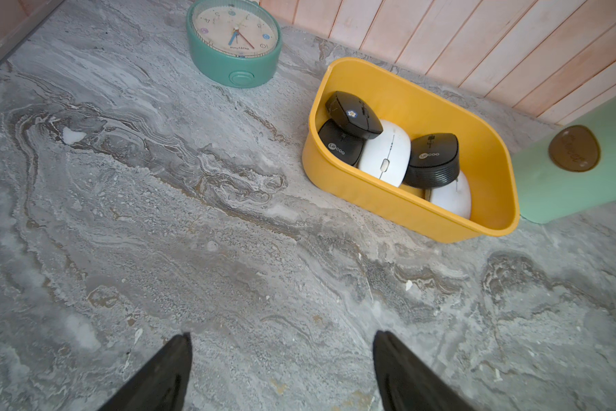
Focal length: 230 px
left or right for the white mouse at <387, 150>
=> right
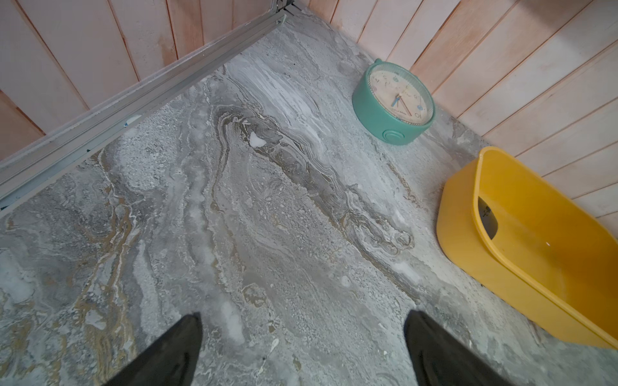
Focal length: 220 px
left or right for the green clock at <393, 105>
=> right
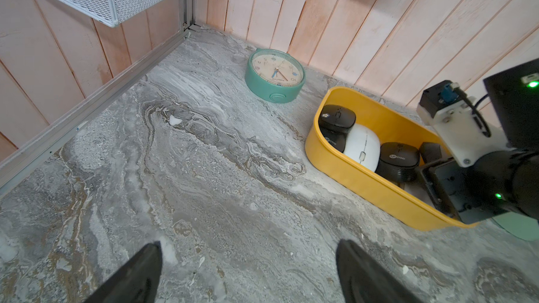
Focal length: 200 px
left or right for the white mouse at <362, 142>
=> right
